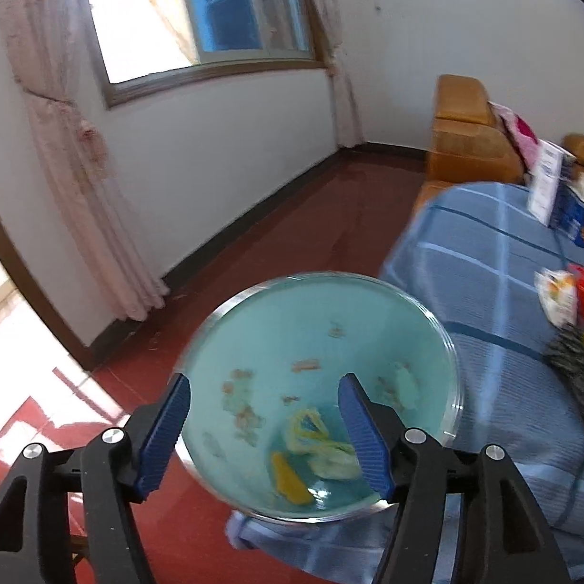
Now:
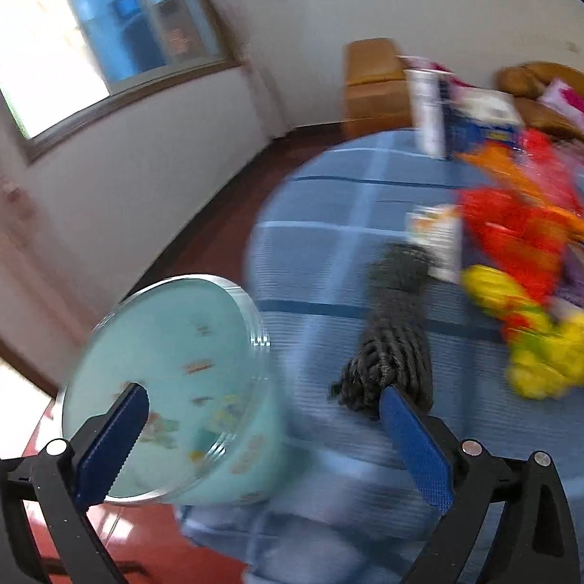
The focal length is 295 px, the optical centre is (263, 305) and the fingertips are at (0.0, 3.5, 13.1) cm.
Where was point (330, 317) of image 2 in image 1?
[506, 350]
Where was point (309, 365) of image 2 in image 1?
[507, 391]
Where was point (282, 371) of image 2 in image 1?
[478, 391]
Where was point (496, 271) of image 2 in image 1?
out of view
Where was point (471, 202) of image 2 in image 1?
out of view
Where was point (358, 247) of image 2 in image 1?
[508, 292]
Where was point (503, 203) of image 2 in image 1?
out of view
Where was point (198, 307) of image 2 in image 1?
[345, 307]
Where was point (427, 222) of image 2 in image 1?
[554, 286]
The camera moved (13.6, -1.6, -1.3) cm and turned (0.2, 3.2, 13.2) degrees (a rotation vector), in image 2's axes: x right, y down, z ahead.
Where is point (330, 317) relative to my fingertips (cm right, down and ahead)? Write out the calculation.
Match in image 1: (506, 350)
Lens distortion: too large to triangulate
Estimated depth ≈ 19.2 cm
Right of the camera = (x - centre x) * depth / focal length = (330 - 263) * 19.2 / 295 = 4.4 cm
Down from the camera = (y - centre y) * depth / focal length = (317 - 305) * 19.2 / 295 = 0.8 cm
From the fingertips = (right, down, depth) - fingertips = (4.4, 0.8, 19.2) - (0.0, 3.5, 13.1) = (4.4, -2.7, 6.1) cm
Between the fingers? no
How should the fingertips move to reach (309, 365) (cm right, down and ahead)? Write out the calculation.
Match in image 1: (507, 391)
Lens distortion: too large to triangulate
Estimated depth ≈ 17.1 cm
Right of the camera = (x - centre x) * depth / focal length = (309 - 263) * 17.1 / 295 = 2.7 cm
Down from the camera = (y - centre y) * depth / focal length = (365 - 305) * 17.1 / 295 = 3.5 cm
From the fingertips = (right, down, depth) - fingertips = (2.7, 3.5, 17.1) - (0.0, 3.5, 13.1) = (2.7, 0.0, 4.0) cm
Between the fingers? no
